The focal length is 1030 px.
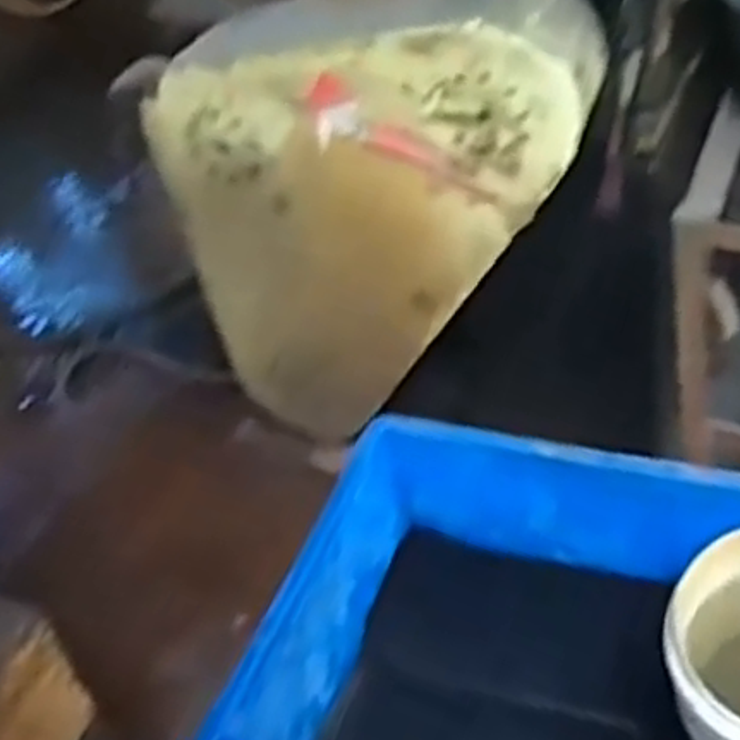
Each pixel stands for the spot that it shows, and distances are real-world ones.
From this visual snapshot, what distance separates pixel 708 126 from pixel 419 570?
2.545 ft

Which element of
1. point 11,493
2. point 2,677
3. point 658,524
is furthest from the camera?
point 11,493

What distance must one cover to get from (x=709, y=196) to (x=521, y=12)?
0.405m

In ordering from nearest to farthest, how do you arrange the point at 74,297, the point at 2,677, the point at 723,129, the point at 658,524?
1. the point at 658,524
2. the point at 2,677
3. the point at 723,129
4. the point at 74,297

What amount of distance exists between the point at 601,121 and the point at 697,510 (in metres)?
0.619

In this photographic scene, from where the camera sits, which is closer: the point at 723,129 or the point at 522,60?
the point at 522,60

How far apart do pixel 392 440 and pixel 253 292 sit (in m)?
0.715

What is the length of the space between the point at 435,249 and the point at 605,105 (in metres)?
0.320

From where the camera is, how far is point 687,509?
777 millimetres

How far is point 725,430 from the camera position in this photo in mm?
1410

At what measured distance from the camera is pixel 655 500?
79.1cm

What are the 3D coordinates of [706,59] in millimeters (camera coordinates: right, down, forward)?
(446, -412, 1292)

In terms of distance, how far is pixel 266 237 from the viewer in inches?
57.27

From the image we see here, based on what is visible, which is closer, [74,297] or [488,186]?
[488,186]

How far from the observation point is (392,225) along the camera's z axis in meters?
1.408

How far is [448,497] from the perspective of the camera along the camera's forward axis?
0.880 metres

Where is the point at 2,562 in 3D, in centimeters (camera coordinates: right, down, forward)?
(-63.3, 32.7, 196.1)

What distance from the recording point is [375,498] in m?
0.880

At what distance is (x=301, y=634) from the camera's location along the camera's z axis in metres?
0.765

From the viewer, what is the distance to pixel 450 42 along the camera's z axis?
1.082 m

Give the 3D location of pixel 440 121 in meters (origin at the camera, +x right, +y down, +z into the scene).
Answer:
(0.080, -0.285, 1.157)

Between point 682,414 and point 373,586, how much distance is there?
2.225 ft

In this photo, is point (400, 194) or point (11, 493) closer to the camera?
point (400, 194)
